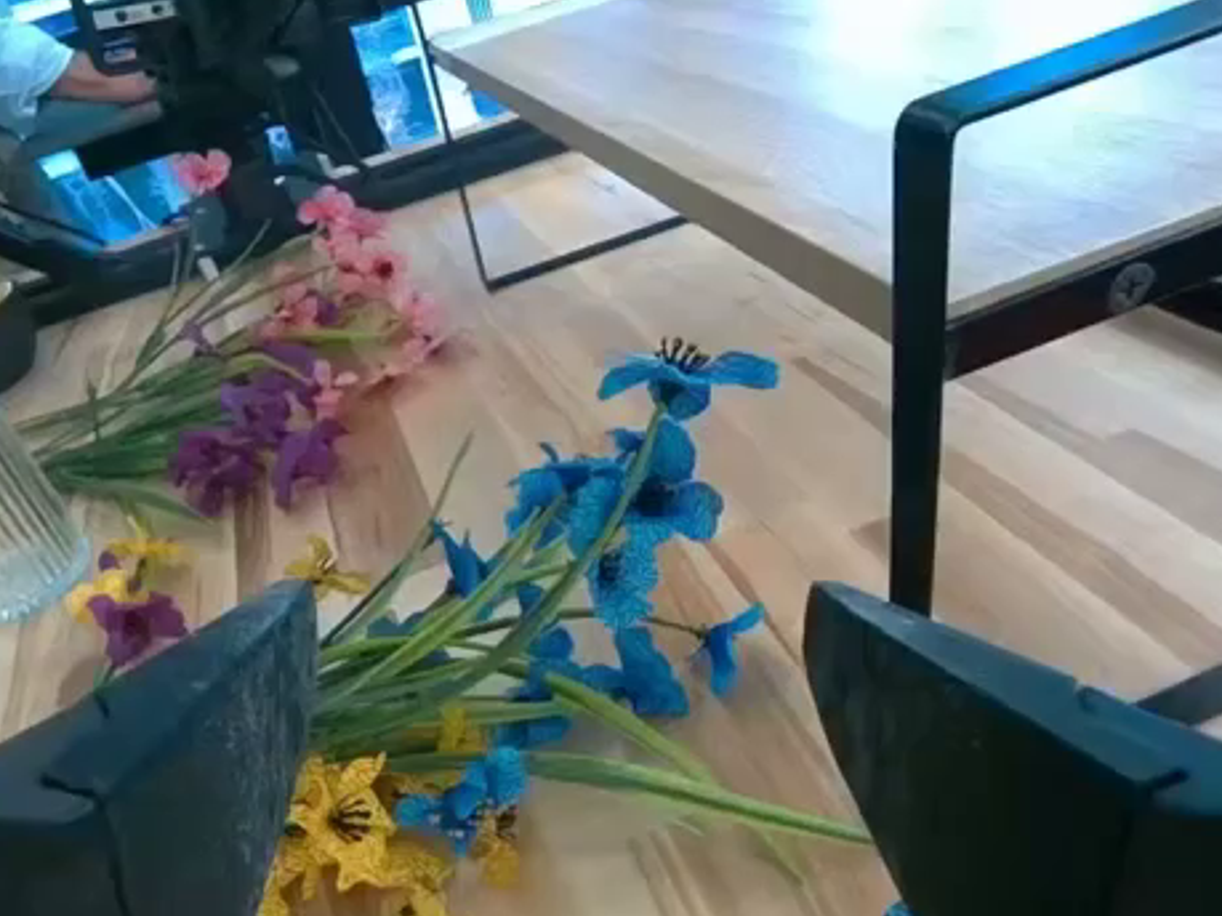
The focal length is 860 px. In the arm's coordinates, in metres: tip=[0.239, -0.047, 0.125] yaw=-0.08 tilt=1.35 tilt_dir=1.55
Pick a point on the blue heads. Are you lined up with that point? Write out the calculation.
Blue heads: at (624, 504)
Going straight down, the gripper lands: below the picture
Gap right in the picture ≈ 0.008 m
Gap up in the picture ≈ 0.084 m
Picture right, in the arm's axes = (cos(yaw), sin(yaw)) = (cos(-0.08), sin(-0.08)) = (0.997, -0.080)
Picture up, in the arm's axes = (-sin(yaw), cos(yaw)) = (0.080, 0.997)
Move = gap right × picture right + gap up × picture up = 0.008 × (0.997, -0.080) + 0.084 × (0.080, 0.997) = (0.015, 0.083) m
New position = tip + move = (0.239, -0.047) + (0.015, 0.083) = (0.254, 0.036) m
Distance to move = √(0.015² + 0.083²) = 0.084 m
Lined up (within 0.02 m)? 0.084 ≥ 0.02, so no
